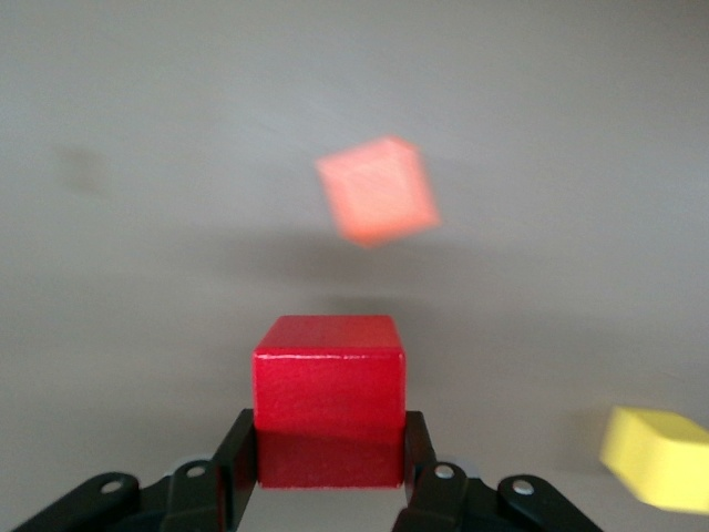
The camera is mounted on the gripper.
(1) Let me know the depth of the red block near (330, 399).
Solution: Maybe 13.8 centimetres.
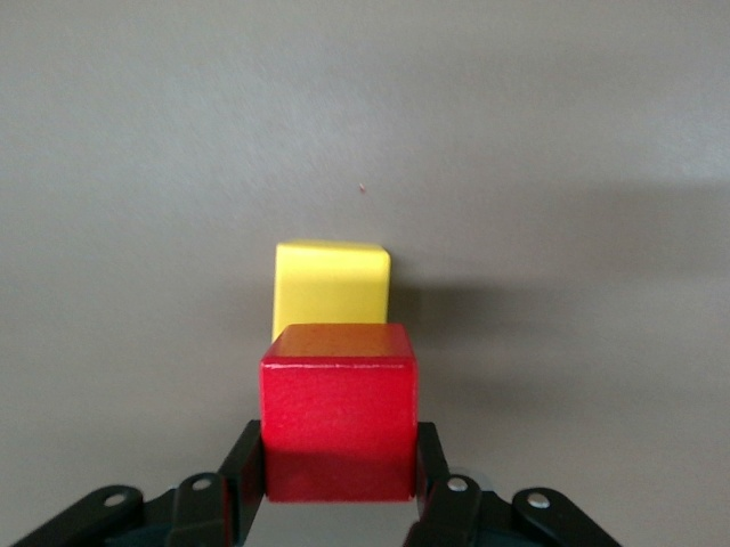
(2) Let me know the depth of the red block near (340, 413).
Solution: Maybe 13.7 centimetres.
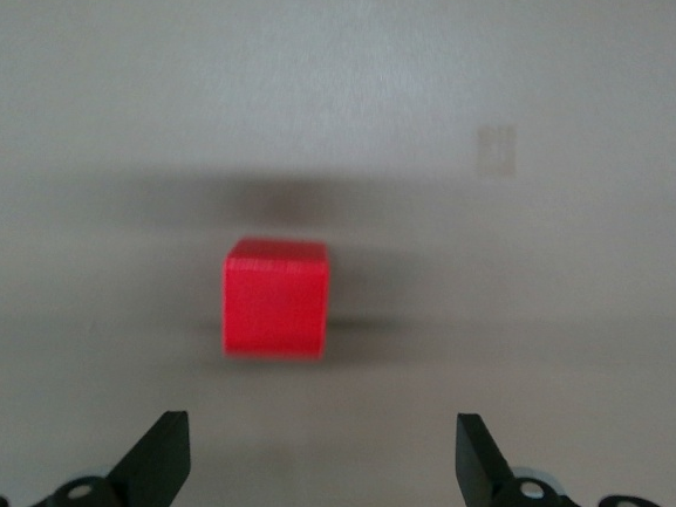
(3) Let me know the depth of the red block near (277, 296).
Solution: Maybe 20.7 centimetres.
